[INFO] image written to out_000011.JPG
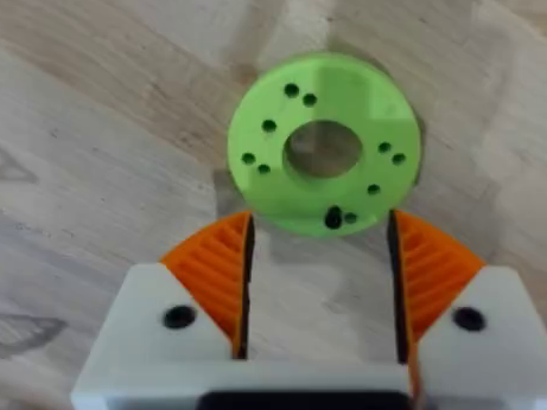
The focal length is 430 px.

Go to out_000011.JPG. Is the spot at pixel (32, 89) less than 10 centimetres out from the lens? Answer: No.
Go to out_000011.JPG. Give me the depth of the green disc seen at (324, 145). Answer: Around 21.1 centimetres.
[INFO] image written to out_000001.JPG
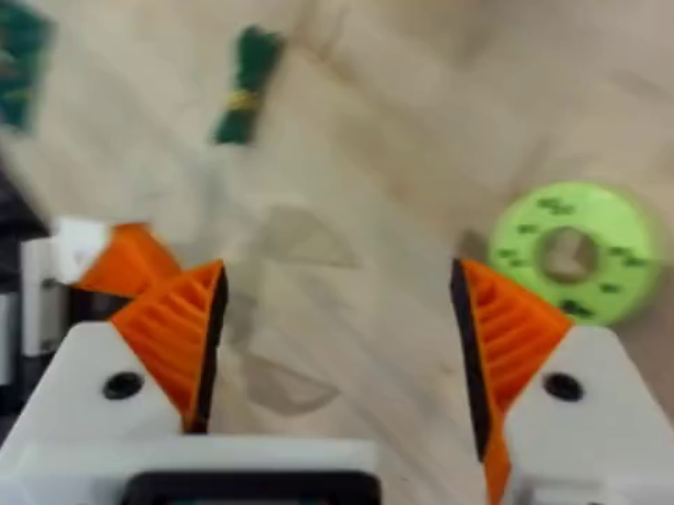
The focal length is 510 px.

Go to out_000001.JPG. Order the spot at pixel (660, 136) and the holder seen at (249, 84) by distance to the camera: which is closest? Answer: The spot at pixel (660, 136).
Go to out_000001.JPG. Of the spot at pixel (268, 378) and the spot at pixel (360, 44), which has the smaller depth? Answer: The spot at pixel (360, 44).
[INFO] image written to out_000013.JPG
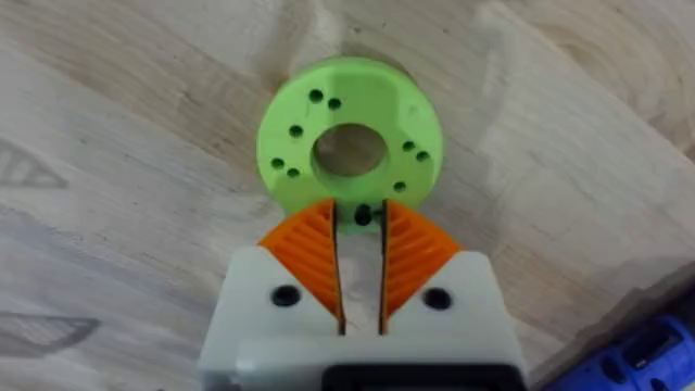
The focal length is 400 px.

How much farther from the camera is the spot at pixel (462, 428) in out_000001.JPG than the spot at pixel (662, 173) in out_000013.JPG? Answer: 15.7 centimetres.
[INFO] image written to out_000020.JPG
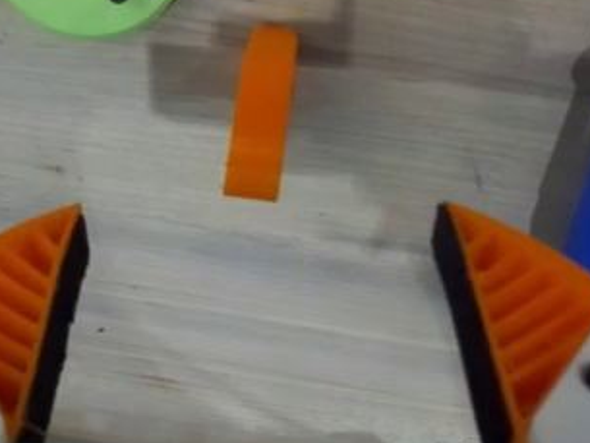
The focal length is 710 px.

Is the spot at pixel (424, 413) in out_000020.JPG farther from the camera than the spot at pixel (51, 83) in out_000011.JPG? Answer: Yes.
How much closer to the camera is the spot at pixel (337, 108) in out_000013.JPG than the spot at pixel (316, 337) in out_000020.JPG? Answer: 19.8 centimetres.
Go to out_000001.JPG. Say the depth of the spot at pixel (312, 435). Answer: Around 45.5 centimetres.
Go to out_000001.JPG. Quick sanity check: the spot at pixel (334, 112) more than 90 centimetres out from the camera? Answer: No.
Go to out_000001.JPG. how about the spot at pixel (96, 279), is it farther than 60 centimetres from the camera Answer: No.
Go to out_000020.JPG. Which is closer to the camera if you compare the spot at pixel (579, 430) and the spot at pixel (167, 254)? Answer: The spot at pixel (579, 430).
